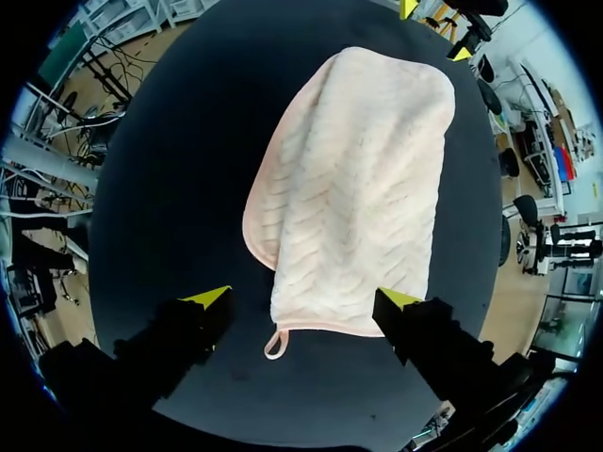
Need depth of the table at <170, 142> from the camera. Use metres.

around 0.185 m

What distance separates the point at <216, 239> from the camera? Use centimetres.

around 18.6 cm

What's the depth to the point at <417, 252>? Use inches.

around 6.9 in

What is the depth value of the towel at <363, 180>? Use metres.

around 0.159 m

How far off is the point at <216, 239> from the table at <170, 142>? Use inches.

around 5.4 in

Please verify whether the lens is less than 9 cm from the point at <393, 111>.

no

